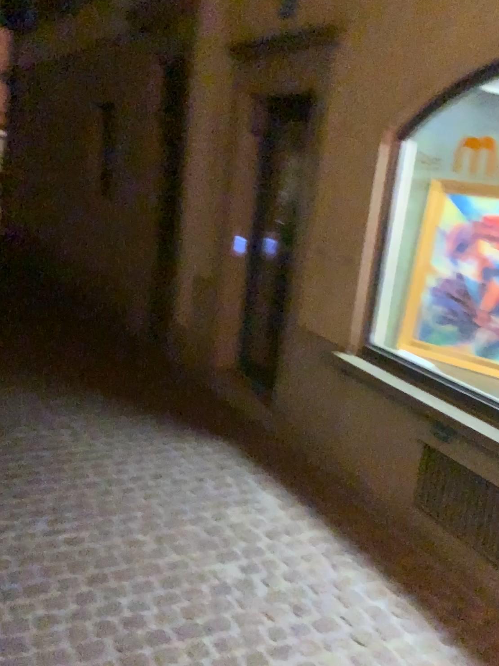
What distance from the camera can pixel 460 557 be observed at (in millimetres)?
3092

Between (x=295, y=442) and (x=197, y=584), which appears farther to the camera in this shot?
(x=295, y=442)

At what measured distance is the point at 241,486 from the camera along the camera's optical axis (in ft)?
12.3

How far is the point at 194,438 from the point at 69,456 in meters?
0.76

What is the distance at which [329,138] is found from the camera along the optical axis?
4.02 meters

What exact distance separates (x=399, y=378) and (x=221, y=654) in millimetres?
1546

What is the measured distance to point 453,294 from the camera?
3682 millimetres

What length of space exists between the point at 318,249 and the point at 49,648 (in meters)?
2.56

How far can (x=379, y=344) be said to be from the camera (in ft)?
12.3

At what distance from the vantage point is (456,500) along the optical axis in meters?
3.11

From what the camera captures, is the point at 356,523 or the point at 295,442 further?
the point at 295,442

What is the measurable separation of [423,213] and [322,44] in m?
1.17

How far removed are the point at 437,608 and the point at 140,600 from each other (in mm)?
1127

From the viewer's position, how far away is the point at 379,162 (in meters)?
3.56

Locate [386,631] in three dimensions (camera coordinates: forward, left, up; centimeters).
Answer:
(264, -49, -107)

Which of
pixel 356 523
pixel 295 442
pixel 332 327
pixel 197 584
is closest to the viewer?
pixel 197 584

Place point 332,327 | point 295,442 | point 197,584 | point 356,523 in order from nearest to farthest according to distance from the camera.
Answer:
1. point 197,584
2. point 356,523
3. point 332,327
4. point 295,442

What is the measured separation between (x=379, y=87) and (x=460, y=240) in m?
0.86

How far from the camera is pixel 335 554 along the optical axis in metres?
3.14

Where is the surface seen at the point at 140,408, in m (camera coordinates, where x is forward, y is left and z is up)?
(4.91, 0.74, -0.51)

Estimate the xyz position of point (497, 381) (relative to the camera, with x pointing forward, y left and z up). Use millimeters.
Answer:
(3332, -1138, -223)

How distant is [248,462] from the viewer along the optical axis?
4062 millimetres
